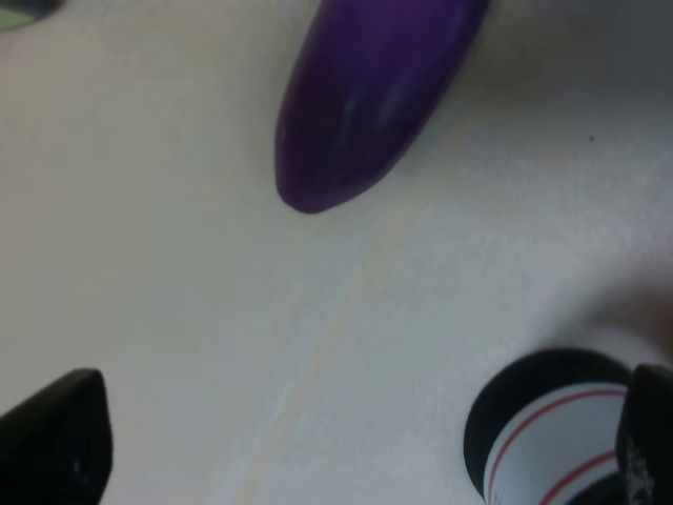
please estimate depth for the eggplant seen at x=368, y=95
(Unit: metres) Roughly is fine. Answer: 0.22
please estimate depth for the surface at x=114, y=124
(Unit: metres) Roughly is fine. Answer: 0.24
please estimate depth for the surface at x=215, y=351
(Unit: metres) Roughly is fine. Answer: 0.26
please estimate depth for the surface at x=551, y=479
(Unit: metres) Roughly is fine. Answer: 0.22
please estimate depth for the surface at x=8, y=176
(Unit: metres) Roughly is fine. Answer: 0.24
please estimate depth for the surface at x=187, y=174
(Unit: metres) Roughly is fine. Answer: 0.24
